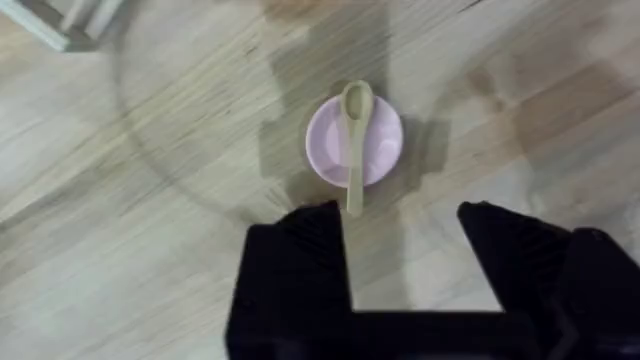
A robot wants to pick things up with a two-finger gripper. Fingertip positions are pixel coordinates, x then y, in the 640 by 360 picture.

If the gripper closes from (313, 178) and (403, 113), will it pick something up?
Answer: Yes

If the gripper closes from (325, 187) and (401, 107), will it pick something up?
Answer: Yes

